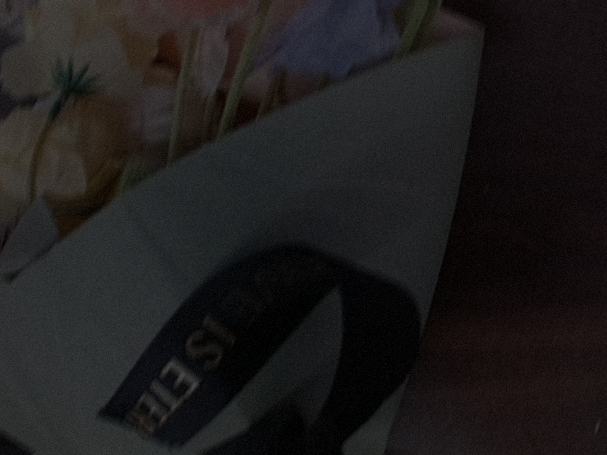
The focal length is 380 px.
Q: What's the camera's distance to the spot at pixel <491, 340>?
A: Approximately 5.5 inches
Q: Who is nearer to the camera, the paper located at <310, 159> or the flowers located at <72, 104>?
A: The paper
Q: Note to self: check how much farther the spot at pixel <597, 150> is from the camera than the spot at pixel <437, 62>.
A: Approximately 1.5 inches
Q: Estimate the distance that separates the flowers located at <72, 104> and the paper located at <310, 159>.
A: Approximately 3.5 inches
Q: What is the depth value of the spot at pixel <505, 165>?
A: Approximately 5.7 inches
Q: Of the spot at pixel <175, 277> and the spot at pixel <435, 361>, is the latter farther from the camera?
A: Yes
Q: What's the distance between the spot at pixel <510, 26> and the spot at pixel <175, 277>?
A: Approximately 7.1 inches
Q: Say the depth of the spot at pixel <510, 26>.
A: Approximately 5.8 inches
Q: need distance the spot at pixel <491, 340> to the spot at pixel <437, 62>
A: Approximately 4.3 inches
